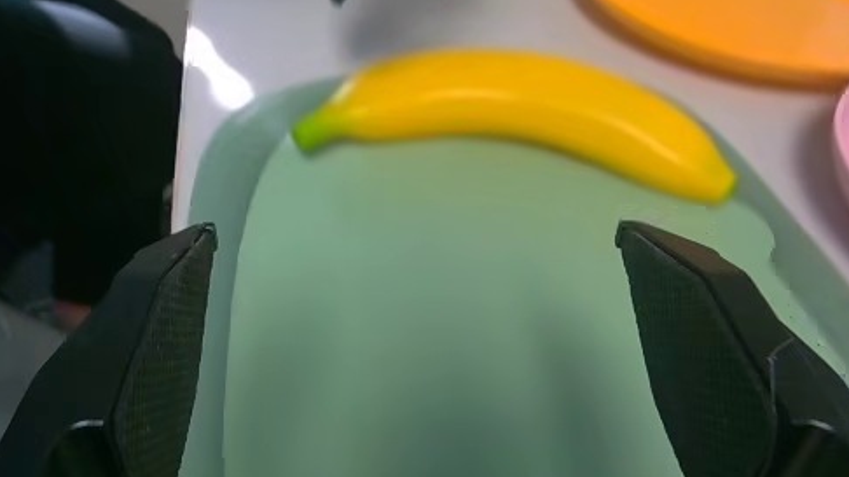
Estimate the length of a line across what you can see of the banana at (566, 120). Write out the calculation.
Actual size ~ 14.4 cm
Endpoints: (335, 91), (711, 139)
Size in the image = sqrt((711 - 335)**2 + (139 - 91)**2) = 379 px
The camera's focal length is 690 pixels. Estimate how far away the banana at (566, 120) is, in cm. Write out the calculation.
Depth = focal length * actual size / size in the image = 690 * 14.4 / 379 = 26.2 cm
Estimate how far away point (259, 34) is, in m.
0.348
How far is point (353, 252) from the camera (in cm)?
23.6
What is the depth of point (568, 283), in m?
0.225
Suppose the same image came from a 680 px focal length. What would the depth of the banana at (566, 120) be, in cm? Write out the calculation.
Depth = focal length * actual size / size in the image = 680 * 14.4 / 379 = 25.8 cm
